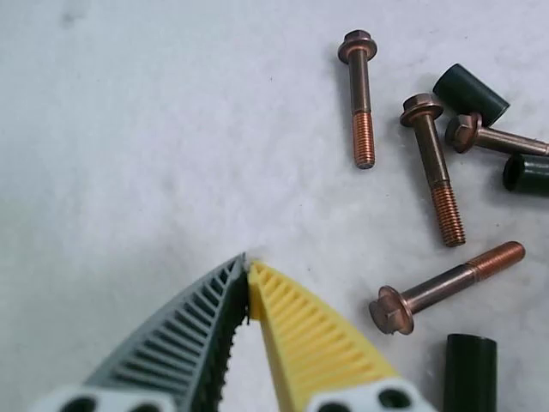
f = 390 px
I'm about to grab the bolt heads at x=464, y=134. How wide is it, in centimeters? ~1.3 centimeters
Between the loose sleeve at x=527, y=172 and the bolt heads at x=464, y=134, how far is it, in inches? ~1.2 inches
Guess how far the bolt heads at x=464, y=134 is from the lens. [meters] ~0.176 meters
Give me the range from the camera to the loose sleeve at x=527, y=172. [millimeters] ~166 millimeters
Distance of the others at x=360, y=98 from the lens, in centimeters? ~18.3 centimeters
